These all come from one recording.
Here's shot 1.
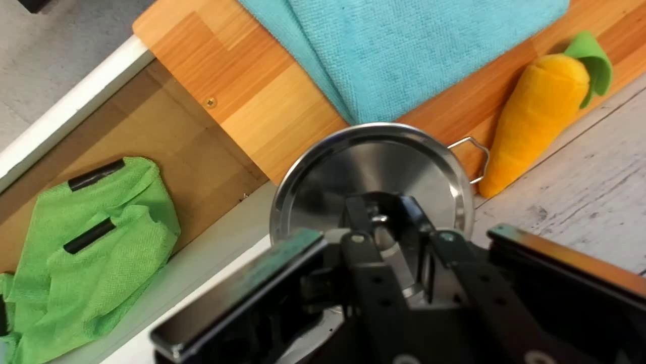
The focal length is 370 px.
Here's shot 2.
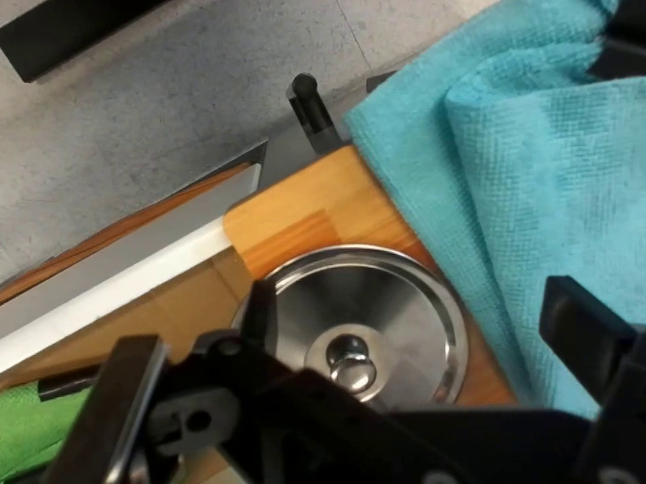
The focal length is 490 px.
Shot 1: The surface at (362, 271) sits 101 millimeters from the camera.
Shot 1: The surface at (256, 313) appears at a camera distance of 97 millimeters.
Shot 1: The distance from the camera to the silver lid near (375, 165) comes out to 175 millimeters.
